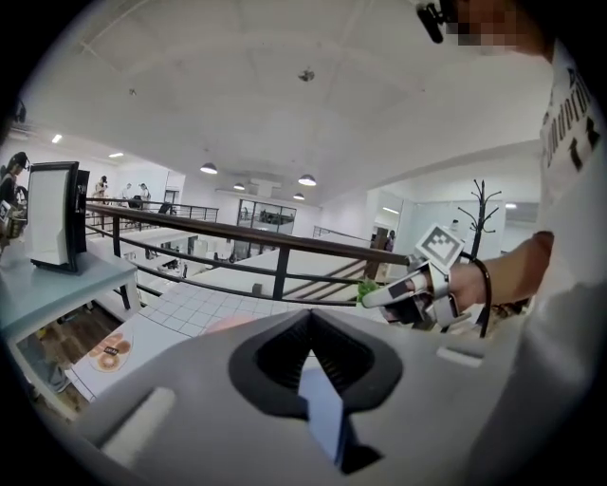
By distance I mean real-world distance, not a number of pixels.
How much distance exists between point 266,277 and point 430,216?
4133 mm

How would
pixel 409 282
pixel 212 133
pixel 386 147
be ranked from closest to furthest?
pixel 409 282 → pixel 386 147 → pixel 212 133

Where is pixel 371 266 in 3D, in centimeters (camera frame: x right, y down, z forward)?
(125.5, 49.3, 252.1)

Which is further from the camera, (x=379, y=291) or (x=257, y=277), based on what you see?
(x=257, y=277)

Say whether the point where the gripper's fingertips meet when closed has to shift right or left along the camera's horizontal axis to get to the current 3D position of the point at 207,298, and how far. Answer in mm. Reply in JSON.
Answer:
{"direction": "left", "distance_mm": 414}

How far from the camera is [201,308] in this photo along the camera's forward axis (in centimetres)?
43.3

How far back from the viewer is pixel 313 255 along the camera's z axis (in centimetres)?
237.3

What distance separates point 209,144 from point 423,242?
5.87 metres

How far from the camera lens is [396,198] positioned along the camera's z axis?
358.3 centimetres

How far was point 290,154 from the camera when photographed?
431.9 centimetres

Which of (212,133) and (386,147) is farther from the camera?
(212,133)

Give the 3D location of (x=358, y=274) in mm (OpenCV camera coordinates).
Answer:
(1058, 678, 2640)

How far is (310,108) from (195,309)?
3683mm

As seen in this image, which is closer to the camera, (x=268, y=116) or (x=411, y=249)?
(x=268, y=116)

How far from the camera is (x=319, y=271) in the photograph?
2.35 meters

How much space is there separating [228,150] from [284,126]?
2.49 metres

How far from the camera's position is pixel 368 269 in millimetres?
2600

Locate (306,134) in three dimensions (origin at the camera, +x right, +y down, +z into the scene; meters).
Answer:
(0.052, -2.821, 3.277)

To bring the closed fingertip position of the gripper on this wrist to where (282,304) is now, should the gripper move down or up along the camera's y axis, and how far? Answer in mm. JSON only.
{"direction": "down", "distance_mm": 234}

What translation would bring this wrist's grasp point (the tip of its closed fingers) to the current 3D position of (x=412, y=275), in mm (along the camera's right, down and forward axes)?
(161, 3, 81)

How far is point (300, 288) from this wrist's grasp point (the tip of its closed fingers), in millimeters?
2349

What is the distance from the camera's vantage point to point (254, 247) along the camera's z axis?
711.9 cm

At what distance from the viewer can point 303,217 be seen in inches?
263.38

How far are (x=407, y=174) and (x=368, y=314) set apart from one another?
2.30m

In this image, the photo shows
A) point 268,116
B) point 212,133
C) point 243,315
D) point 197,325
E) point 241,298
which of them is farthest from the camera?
point 212,133

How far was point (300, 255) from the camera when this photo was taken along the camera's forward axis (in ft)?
7.57

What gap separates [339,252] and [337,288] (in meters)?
1.89
